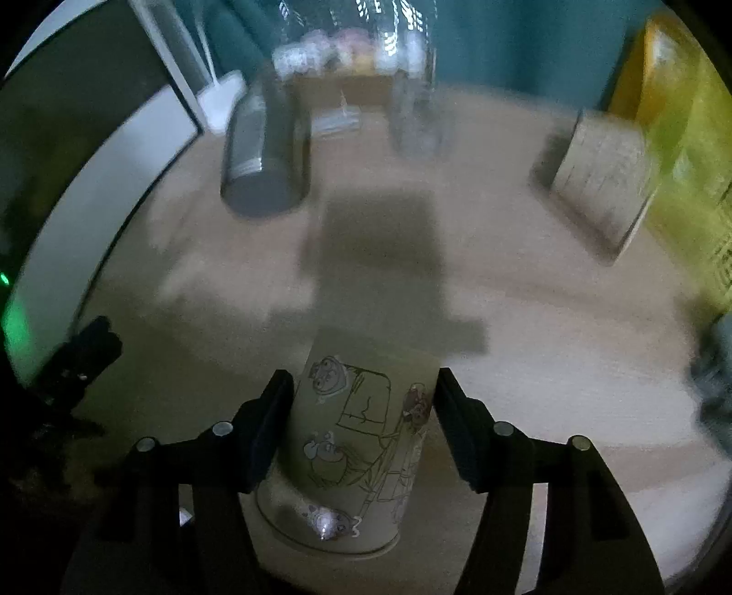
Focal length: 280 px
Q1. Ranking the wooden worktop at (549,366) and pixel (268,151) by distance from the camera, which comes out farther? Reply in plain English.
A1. I think pixel (268,151).

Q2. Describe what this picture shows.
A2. Two black gripper fingers are on either side of a pale cup with cartoon drawings, with several blurry objects further back on a light brown surface.

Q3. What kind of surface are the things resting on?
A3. They are on a flat, light brown surface that looks like wood.

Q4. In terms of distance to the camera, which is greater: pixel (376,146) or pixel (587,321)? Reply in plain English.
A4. Pixel (376,146) is deeper.

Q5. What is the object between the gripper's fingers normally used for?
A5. Holding drinks

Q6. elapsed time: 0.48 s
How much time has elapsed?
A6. 0.48 seconds

